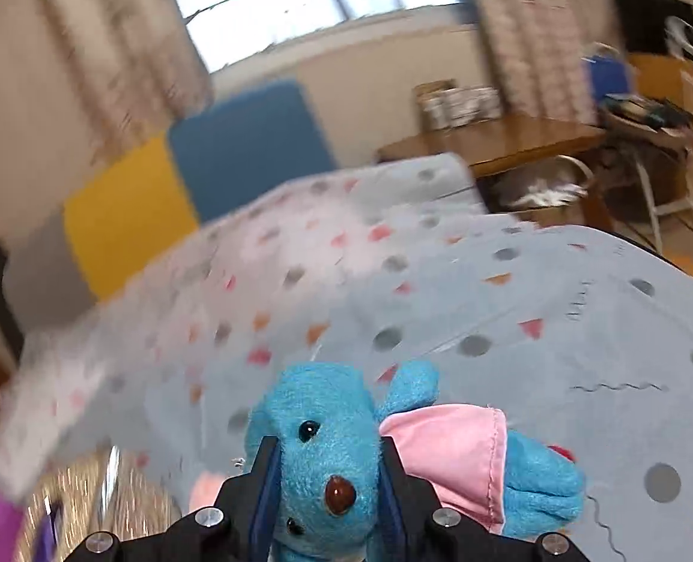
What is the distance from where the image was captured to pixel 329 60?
109.4 centimetres

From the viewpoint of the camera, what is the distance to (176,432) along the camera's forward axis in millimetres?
355

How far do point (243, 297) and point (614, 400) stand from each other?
0.48 metres

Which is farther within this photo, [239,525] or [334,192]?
[334,192]

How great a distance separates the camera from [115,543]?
0.05m

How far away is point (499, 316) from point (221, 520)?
0.35 m

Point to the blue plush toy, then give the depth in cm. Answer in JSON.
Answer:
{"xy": [334, 469], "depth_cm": 9.0}

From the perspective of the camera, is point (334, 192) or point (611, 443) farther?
point (334, 192)

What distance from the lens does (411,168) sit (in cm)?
71.7

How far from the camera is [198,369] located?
1.508ft

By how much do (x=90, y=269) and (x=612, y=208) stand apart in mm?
2041

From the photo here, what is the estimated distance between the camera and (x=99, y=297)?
35.16 inches

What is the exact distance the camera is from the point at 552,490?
0.10 metres

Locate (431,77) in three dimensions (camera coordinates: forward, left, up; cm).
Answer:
(116.8, -30.8, 75.1)

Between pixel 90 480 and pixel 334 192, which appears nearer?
pixel 90 480

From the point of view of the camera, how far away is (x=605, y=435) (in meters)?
0.21

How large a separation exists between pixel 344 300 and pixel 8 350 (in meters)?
1.69

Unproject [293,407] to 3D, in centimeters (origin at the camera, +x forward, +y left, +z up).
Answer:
(11.7, 1.8, -4.2)
